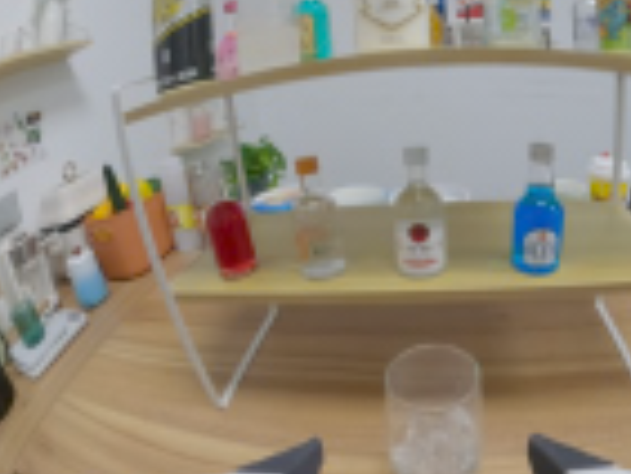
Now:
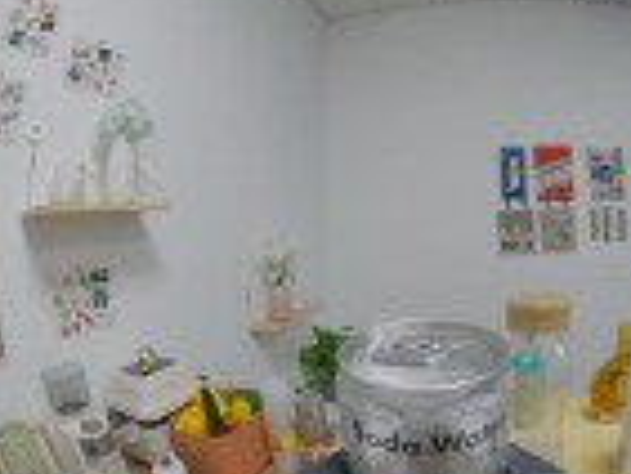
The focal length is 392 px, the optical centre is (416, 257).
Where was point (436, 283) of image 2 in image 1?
[357, 100]
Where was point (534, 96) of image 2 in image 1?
out of view
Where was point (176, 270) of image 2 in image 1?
[99, 101]
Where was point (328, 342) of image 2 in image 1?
[248, 155]
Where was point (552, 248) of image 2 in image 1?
[473, 61]
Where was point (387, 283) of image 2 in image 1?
[309, 104]
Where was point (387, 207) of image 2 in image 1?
hidden
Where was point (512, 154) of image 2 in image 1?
out of view
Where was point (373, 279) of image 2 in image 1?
[296, 101]
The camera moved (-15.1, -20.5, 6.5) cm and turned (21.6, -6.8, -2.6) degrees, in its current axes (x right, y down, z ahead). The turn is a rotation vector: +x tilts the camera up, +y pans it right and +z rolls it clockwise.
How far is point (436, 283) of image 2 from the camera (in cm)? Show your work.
In image 1: (357, 100)
Lens distortion: too large to triangulate
Estimated depth ≈ 207.0 cm
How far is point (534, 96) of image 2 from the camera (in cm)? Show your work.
In image 1: out of view, so can't triangulate
Estimated depth ≈ 189.1 cm
